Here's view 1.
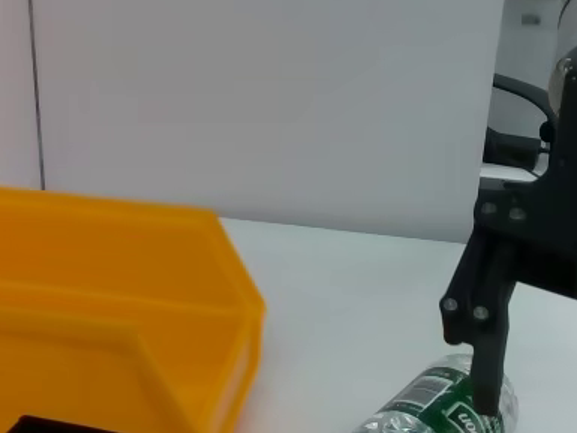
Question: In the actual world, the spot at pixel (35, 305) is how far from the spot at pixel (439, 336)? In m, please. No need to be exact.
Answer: 0.28 meters.

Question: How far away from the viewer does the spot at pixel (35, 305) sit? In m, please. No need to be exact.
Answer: 0.57 meters.

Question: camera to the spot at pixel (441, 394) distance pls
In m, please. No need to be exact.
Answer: 0.48 meters.

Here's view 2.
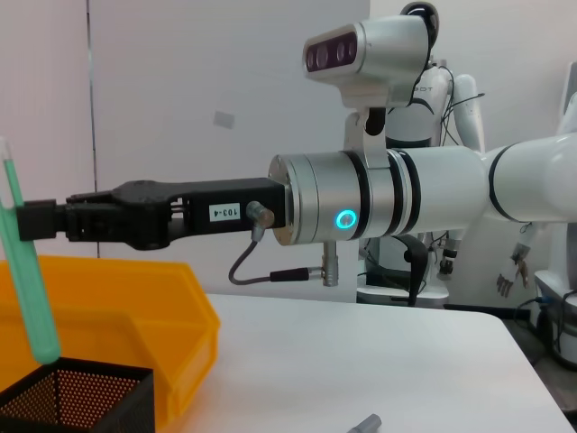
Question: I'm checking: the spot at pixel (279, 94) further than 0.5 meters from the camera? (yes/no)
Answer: Yes.

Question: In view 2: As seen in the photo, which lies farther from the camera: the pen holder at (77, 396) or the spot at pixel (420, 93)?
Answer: The spot at pixel (420, 93).

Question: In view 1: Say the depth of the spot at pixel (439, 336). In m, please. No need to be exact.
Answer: 0.65 meters.

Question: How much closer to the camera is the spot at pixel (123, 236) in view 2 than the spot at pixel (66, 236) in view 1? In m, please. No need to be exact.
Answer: 0.20 meters.

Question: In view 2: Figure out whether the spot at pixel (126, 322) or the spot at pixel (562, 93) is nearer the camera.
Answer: The spot at pixel (126, 322).

